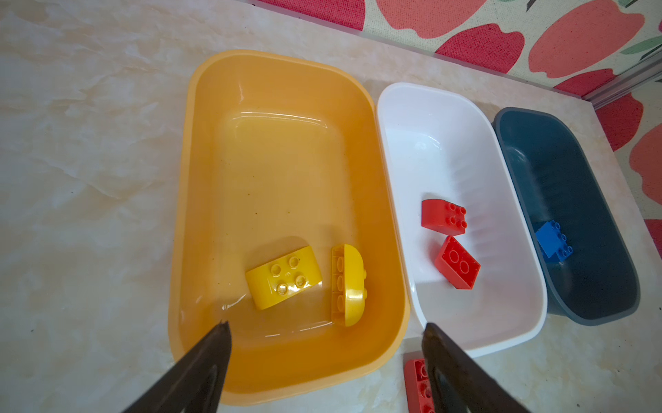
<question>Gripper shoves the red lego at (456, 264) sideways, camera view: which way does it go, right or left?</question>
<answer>Right.</answer>
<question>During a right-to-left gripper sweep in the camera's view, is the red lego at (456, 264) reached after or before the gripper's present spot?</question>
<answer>Before.</answer>
